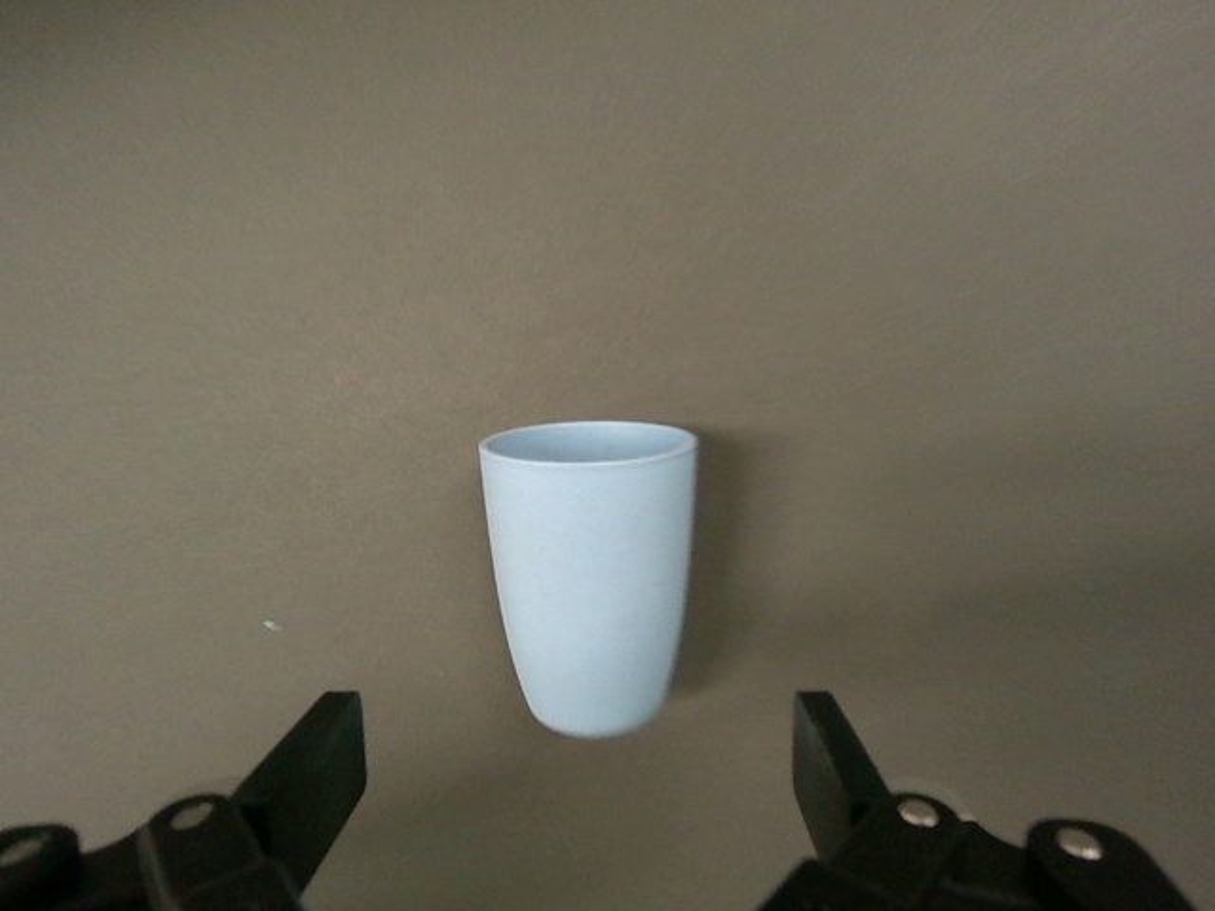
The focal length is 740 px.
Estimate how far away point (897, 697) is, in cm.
30.1
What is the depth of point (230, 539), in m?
0.339
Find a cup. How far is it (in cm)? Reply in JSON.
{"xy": [589, 498], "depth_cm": 24.2}
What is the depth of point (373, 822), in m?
0.343
